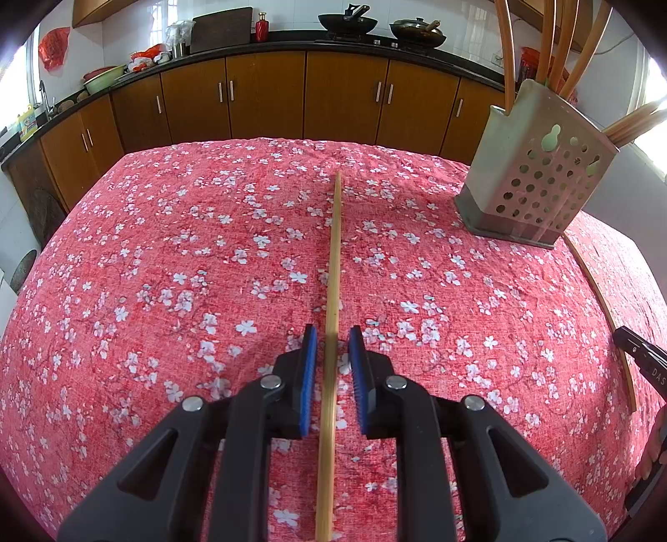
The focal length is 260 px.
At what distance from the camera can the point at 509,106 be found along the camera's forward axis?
0.121m

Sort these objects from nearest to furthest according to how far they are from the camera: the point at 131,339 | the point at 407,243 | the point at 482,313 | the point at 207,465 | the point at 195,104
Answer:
the point at 207,465 < the point at 131,339 < the point at 482,313 < the point at 407,243 < the point at 195,104

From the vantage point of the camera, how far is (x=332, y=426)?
100 millimetres

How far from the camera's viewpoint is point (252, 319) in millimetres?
133

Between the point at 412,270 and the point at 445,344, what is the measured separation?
55 millimetres

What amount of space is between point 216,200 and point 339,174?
0.382ft

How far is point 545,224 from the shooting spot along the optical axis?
0.182 metres

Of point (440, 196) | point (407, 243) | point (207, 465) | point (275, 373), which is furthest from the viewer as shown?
point (440, 196)

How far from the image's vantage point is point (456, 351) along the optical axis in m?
0.130

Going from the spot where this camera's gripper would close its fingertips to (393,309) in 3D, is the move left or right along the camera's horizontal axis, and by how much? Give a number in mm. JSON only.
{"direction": "right", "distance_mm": 36}

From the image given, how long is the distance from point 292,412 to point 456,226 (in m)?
0.199

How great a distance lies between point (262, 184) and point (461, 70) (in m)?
1.310

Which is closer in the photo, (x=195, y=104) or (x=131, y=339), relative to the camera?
(x=131, y=339)

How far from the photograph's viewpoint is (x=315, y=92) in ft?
3.242

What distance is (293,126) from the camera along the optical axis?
1.123m

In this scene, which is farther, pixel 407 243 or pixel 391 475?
pixel 407 243

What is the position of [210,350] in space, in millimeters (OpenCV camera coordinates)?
(-64, 41, 119)

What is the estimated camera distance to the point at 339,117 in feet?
3.603

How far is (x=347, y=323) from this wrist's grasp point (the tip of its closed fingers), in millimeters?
13

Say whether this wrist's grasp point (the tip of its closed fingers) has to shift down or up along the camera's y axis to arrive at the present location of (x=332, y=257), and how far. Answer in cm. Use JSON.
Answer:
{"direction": "up", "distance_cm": 4.4}

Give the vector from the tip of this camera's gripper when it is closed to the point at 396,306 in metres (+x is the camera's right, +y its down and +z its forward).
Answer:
(0.038, -0.015, 0.016)

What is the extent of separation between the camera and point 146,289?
13.6 centimetres

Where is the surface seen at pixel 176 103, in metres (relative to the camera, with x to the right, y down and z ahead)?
(-0.803, -0.867, 0.920)

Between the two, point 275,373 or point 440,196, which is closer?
point 275,373

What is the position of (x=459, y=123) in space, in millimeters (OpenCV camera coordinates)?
(682, -798, 1084)

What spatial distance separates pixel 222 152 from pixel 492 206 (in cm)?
28.3

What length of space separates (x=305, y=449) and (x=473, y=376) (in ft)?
0.318
